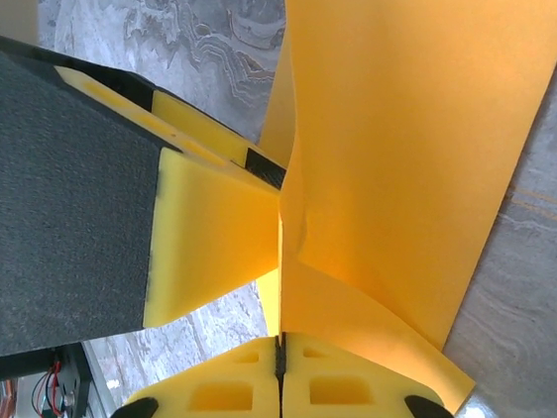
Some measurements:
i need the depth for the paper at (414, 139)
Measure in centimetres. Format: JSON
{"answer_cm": 10.1}
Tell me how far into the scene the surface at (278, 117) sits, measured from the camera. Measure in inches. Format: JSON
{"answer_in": 5.9}
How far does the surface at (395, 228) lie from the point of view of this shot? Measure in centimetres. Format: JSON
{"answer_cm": 10.6}
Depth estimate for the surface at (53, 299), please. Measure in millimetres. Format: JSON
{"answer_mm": 74}
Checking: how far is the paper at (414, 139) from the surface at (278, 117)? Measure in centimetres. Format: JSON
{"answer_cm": 6.2}
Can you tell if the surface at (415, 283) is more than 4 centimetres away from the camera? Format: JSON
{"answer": true}
